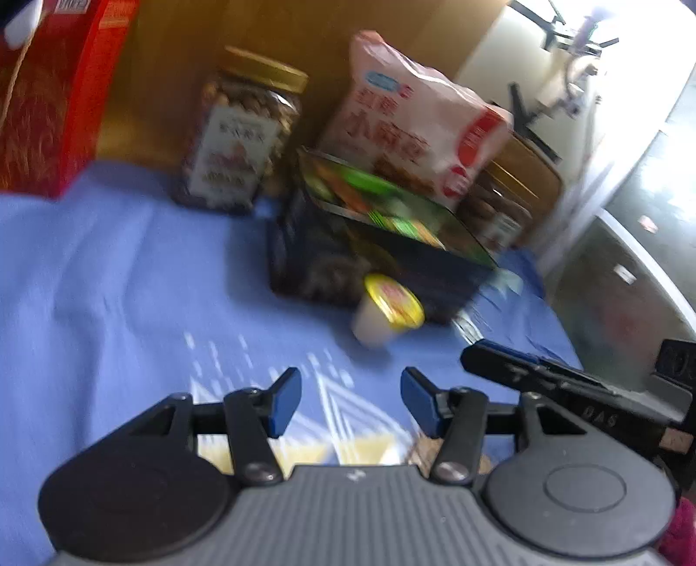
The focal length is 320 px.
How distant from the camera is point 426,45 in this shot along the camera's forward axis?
0.982 ft

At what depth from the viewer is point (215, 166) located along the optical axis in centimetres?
25.4

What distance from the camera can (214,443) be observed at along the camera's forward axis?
14.2 centimetres

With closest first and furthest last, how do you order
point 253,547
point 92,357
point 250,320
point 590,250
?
point 253,547 < point 92,357 < point 250,320 < point 590,250

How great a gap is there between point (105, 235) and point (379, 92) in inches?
11.45

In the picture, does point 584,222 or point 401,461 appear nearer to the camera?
point 401,461

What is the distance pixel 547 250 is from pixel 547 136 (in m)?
0.263

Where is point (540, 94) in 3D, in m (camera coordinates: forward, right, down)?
(0.371, 0.290, -0.322)

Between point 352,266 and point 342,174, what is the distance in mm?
124

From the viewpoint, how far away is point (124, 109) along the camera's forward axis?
23.9 centimetres

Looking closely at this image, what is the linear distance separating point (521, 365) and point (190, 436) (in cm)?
17.0

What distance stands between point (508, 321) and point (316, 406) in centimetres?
31.7

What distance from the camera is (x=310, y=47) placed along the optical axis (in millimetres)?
272

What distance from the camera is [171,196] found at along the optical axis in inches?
10.43

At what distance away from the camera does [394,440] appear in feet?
0.653

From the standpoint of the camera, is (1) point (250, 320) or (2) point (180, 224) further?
(2) point (180, 224)

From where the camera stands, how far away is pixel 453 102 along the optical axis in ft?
1.013

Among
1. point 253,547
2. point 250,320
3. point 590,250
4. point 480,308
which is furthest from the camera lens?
point 590,250

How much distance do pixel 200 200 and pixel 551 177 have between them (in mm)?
595

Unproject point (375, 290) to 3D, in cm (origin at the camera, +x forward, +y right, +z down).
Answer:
(23.6, 1.4, -0.7)

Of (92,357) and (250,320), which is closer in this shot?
(92,357)

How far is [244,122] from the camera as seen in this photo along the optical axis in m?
0.236

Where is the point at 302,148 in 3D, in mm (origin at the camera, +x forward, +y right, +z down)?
(285, -51, -145)
